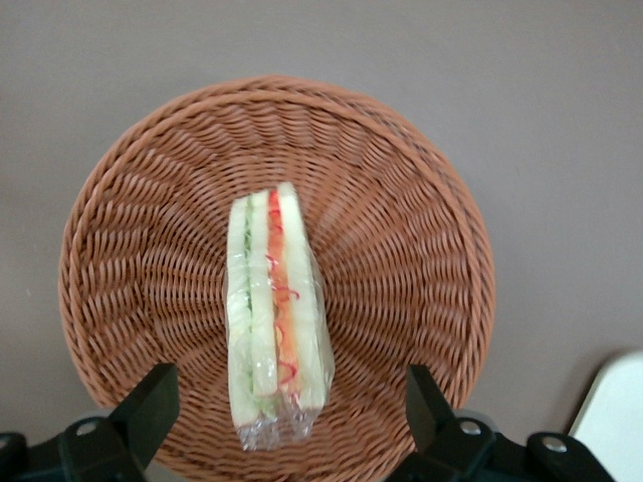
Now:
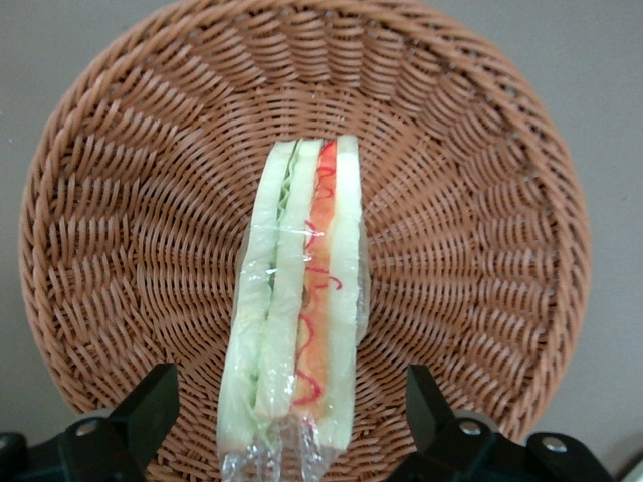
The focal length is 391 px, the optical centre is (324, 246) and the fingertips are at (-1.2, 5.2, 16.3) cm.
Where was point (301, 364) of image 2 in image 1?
[280, 356]
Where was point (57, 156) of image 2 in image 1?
[86, 219]
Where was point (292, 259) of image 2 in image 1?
[261, 285]
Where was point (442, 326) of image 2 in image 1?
[401, 309]
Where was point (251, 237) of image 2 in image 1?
[229, 277]
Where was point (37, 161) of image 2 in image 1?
[70, 225]
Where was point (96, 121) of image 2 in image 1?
[115, 190]
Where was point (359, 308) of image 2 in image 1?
[314, 309]
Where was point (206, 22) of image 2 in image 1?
[192, 114]
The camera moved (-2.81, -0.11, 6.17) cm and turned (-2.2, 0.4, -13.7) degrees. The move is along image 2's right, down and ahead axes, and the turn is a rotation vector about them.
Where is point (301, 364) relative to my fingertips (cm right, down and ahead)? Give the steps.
Same point in image 1: (280, 356)
Lens distortion: small
With the camera's turn undone = (280, 356) rotated by (2.2, -0.4, 13.7) degrees = (255, 327)
Shift in x = 255 - 301 = -46 px
Pixels from centre = 255 - 324 = -69 px
Depth = (focal length · move right - pixels from centre · move ahead) / shift = (391 · (-2.81) - (-69) · 6.17) / (-46) = (-1098.71 - (-425.73)) / (-46) = -672.98 / (-46) = 14.6 cm
Right of the camera = (x - centre x) · depth / focal length = (301 - 324) · 14.6 / 391 = -0.9 cm
Down from the camera = (y - centre y) · depth / focal length = (364 - 246) · 14.6 / 391 = 4.4 cm
Offset = (right, down, depth) - fingertips = (-0.9, 4.4, 14.6) - (-1.2, 5.2, 16.3) = (0.3, -0.8, -1.7) cm
Is that point where the fingertips would close? maybe
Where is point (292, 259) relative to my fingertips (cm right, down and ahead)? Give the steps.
Same point in image 1: (261, 285)
Lens distortion: small
With the camera's turn undone = (261, 285) rotated by (2.2, -0.4, 13.7) degrees = (253, 254)
Shift in x = 253 - 292 = -39 px
Pixels from centre = 253 - 324 = -71 px
Depth = (focal length · move right - pixels from centre · move ahead) / shift = (391 · (-2.81) - (-71) · 6.17) / (-39) = (-1098.71 - (-438.07)) / (-39) = -660.64 / (-39) = 16.9 cm
Right of the camera = (x - centre x) · depth / focal length = (292 - 324) · 16.9 / 391 = -1.4 cm
Down from the camera = (y - centre y) · depth / focal length = (259 - 246) · 16.9 / 391 = 0.6 cm
Offset = (right, down, depth) - fingertips = (-1.4, 0.6, 16.9) - (-1.2, 5.2, 16.3) = (-0.2, -4.6, 0.6) cm
Is that point where the fingertips would close? no
